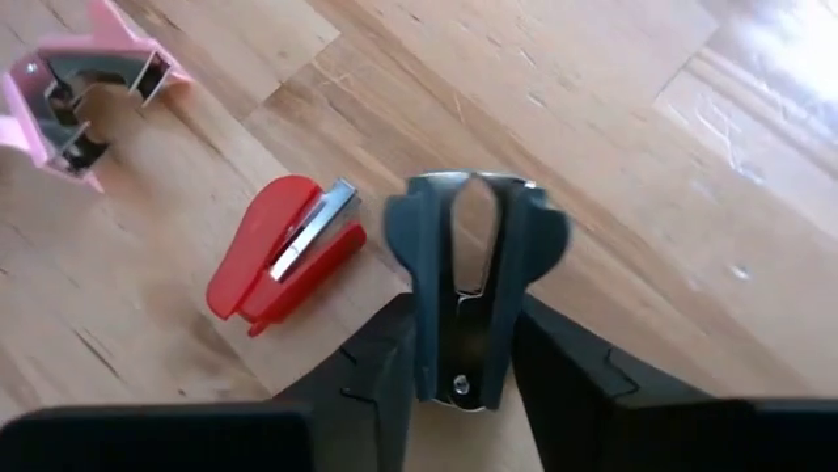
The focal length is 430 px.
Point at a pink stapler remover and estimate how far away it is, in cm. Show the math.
Pixel: (109, 57)
Edge pixels: (31, 158), (133, 33)
Size in the image = √((133 - 31)² + (158 - 33)²) = 161 px
Real size ≈ 4.3 cm
Distance from the camera = focal length × real size / size in the image = 430 × 4.3 / 161 = 11.5 cm
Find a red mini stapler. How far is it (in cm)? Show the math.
Pixel: (301, 235)
Edge pixels: (212, 310), (348, 184)
Size in the image = √((348 - 212)² + (310 - 184)²) = 185 px
Real size ≈ 4.2 cm
Distance from the camera = focal length × real size / size in the image = 430 × 4.2 / 185 = 9.8 cm
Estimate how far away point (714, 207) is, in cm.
11.0
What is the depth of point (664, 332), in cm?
10.3
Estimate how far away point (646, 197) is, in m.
0.112
